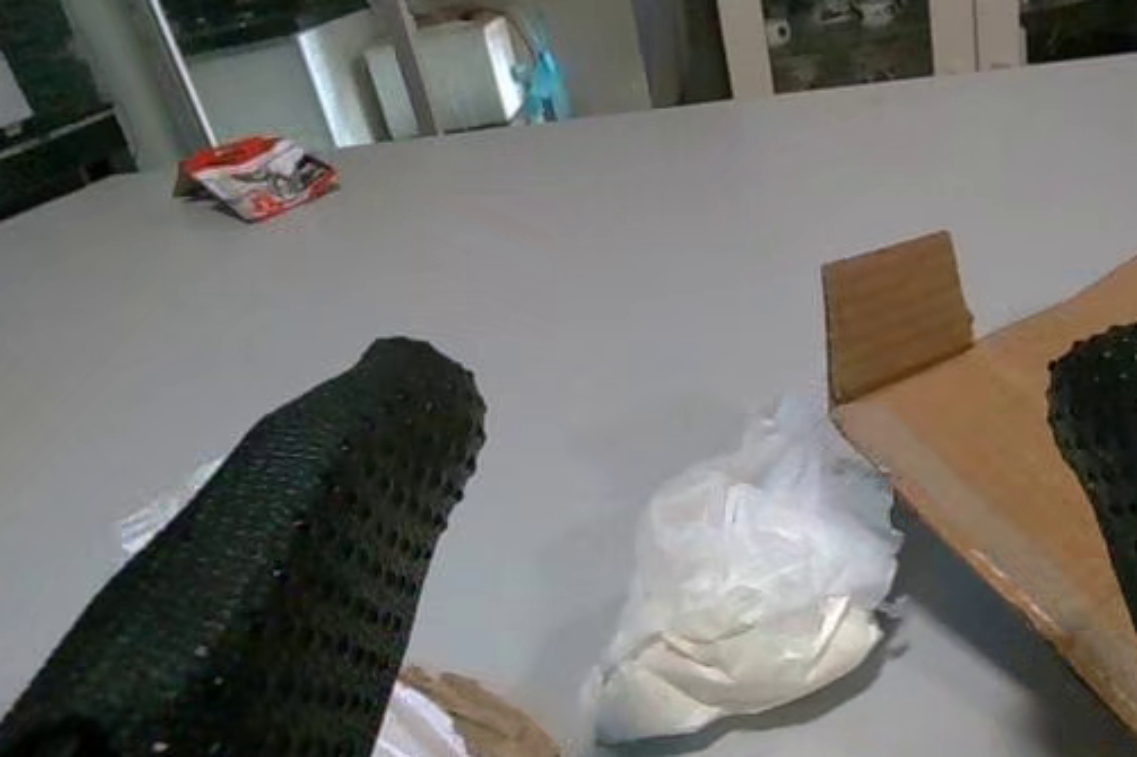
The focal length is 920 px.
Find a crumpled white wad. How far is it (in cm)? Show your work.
Location: (747, 602)
Edges: (581, 700), (886, 489)
Size in pixels = sqrt((886 - 581)^2 + (700 - 489)^2) = 371 px
Actual size: about 6.8 cm
Distance from the camera = focal length * actual size / size in pixels = 920 * 6.8 / 371 = 16.9 cm
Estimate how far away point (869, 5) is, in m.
1.21
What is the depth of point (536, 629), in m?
0.20
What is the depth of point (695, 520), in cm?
17.1
